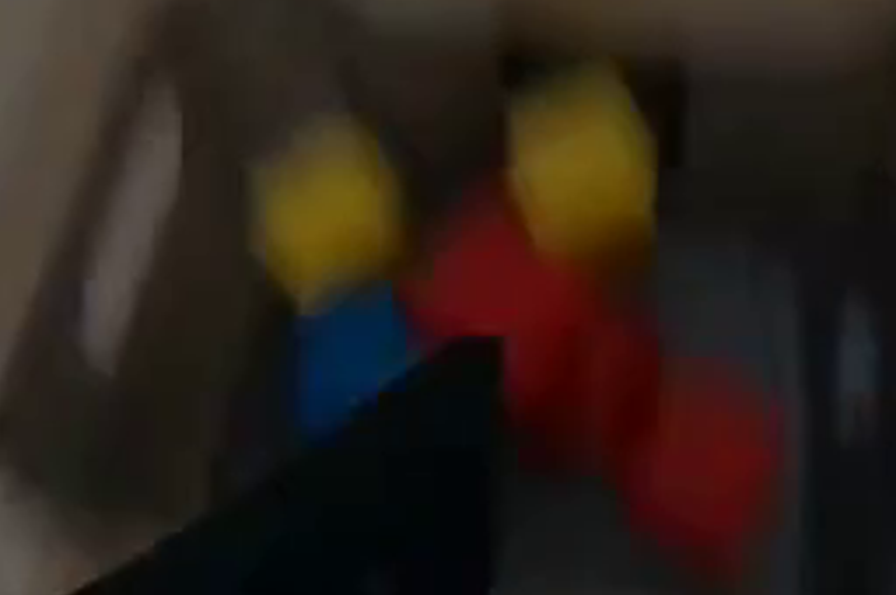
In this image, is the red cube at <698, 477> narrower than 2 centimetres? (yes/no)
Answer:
No.
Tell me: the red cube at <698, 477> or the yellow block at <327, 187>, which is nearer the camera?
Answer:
The red cube.
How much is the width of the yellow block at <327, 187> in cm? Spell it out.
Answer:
Four centimetres.
